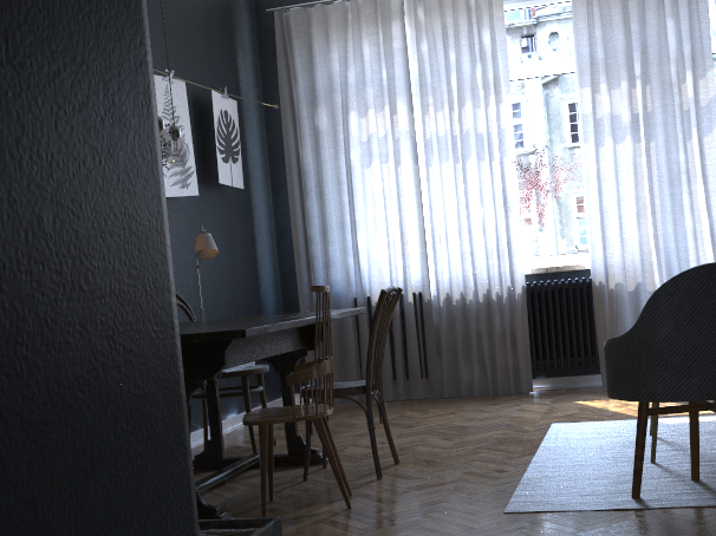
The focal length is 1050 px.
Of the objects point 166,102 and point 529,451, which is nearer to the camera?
point 529,451

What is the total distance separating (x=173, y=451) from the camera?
1.73m

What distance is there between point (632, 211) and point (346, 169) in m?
1.95

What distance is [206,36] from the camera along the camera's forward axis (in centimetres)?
677

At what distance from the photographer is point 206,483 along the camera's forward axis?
4.42 meters

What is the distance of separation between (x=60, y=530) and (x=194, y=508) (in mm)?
419

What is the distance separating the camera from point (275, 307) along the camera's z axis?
7527 millimetres

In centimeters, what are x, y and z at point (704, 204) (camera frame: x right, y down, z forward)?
(221, -40, 668)

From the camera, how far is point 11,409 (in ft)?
4.30

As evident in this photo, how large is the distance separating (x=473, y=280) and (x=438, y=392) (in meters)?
0.80

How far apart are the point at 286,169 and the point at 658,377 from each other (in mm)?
4331

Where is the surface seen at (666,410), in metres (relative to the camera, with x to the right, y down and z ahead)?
(1.09, 0.50, 3.64)

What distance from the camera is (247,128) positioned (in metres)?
7.33

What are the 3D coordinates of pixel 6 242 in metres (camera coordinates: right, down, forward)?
(-0.44, -0.03, 1.34)

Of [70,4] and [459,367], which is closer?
[70,4]

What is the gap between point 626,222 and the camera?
6778 mm

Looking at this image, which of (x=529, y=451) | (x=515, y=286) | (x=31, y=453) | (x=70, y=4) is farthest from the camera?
(x=515, y=286)

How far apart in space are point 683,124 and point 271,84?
288 cm

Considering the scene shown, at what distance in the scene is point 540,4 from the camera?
7309mm

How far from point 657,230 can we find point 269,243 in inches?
106

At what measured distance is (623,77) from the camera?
6.82 metres

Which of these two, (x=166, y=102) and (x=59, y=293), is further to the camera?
(x=166, y=102)

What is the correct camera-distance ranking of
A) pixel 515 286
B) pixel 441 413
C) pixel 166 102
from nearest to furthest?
pixel 166 102 → pixel 441 413 → pixel 515 286
